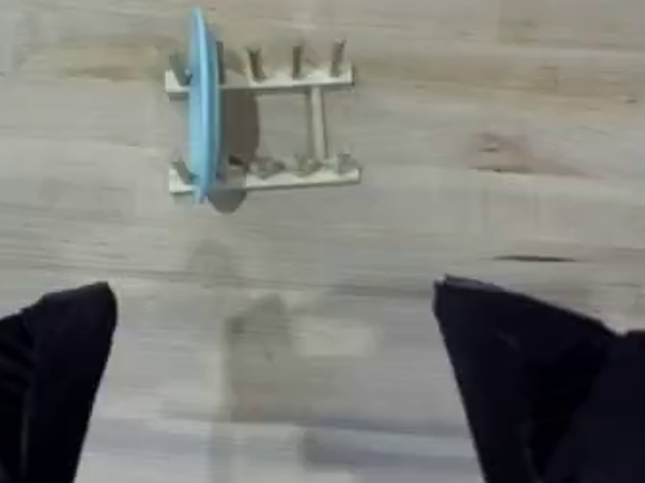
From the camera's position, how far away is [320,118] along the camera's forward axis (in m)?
0.483

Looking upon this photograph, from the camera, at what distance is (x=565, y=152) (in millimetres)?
495

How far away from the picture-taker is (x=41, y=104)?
47.4 cm

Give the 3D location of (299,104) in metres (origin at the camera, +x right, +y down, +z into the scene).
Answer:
(-0.017, -0.094, 0.486)

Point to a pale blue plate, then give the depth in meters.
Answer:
[201, 104], 0.369 meters

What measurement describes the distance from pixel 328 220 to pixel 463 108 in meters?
0.122

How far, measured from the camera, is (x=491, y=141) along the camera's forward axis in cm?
49.3

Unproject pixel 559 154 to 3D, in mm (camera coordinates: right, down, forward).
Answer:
(161, -59, 495)

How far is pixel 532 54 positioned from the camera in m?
0.502

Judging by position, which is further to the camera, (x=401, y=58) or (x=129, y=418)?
(x=401, y=58)

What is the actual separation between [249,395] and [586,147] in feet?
0.933

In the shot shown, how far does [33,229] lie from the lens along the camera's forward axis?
1.522 feet

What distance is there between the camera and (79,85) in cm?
47.8

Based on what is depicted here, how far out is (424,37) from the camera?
0.498 metres

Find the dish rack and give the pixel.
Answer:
(262, 120)

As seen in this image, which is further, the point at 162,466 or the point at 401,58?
the point at 401,58

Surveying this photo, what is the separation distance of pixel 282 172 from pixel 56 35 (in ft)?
0.615
